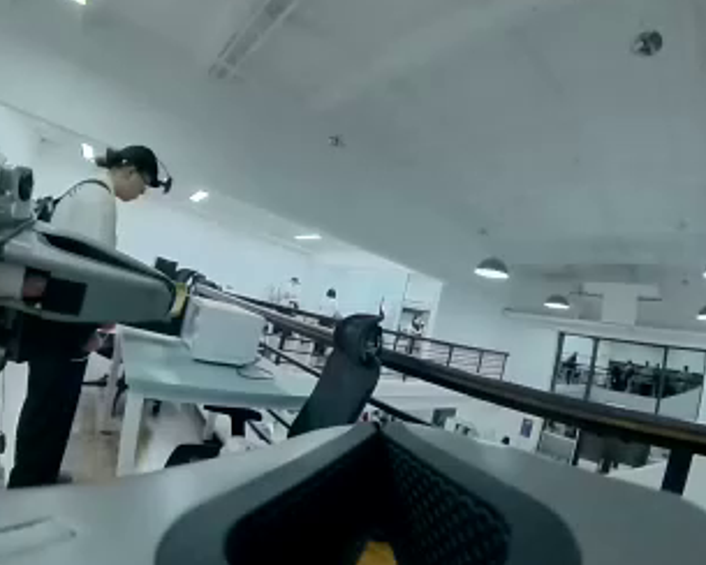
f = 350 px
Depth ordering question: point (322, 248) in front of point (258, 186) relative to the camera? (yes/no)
no
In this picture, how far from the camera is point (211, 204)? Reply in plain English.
Somewhere near 4.55 m.
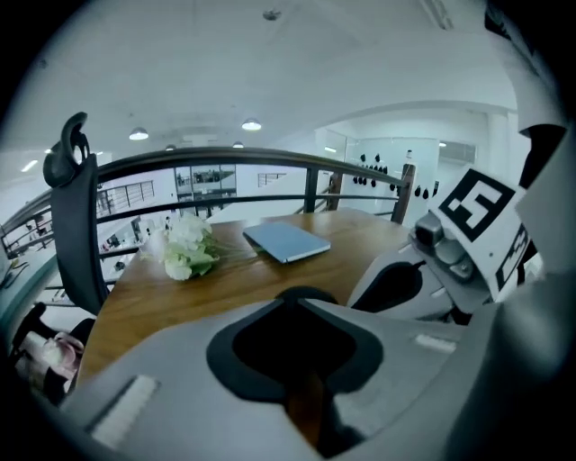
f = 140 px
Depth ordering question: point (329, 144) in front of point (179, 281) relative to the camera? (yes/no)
no
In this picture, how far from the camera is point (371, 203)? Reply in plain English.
Somewhere near 3.50 m.
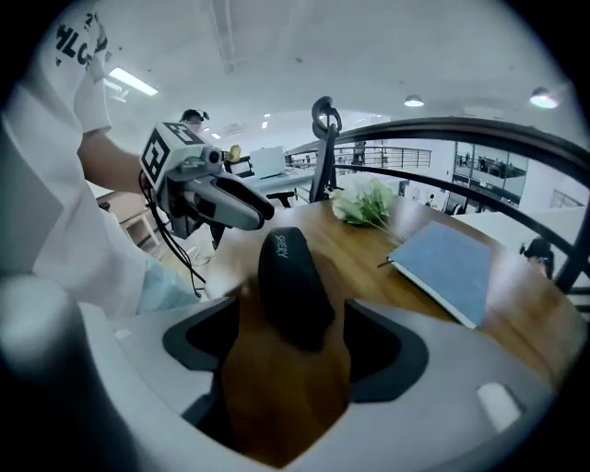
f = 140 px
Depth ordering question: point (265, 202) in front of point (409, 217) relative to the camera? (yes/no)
yes
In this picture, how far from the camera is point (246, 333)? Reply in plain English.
Somewhere near 0.13 m.
